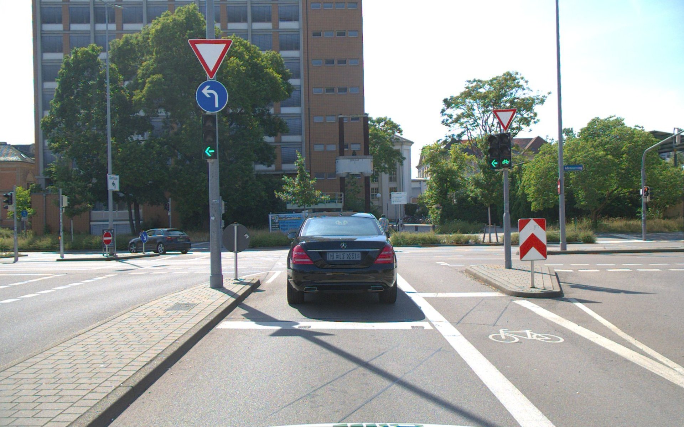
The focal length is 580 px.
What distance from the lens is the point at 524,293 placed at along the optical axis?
34.6 ft

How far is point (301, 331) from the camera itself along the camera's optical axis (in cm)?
811

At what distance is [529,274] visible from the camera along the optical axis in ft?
41.7

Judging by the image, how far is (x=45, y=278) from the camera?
16.0 m

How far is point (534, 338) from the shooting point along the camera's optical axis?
6908mm

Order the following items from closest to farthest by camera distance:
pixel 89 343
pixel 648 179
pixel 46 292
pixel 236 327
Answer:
pixel 89 343 → pixel 236 327 → pixel 46 292 → pixel 648 179

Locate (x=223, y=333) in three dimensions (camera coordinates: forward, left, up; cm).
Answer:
(731, 158, -150)

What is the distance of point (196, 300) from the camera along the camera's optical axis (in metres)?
9.21

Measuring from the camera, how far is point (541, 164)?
4356 cm

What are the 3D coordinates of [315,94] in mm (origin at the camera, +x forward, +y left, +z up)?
(76796, 4331, 14667)

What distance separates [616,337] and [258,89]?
46972 millimetres

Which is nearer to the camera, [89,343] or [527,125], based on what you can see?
[89,343]

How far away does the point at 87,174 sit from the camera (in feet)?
162

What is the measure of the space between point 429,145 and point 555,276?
64.5 metres

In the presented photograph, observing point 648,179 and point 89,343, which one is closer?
point 89,343

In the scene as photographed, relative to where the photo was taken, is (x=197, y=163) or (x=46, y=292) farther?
(x=197, y=163)

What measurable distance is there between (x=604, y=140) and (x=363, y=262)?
36950 millimetres

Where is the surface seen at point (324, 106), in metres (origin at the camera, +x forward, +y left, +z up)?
(76.83, 3.07, 13.23)

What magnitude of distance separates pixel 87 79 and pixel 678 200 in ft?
161

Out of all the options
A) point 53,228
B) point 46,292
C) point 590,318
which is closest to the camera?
point 590,318

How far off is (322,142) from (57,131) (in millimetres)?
34960

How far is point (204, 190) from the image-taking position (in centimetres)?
4748

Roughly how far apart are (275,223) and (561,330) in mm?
42154
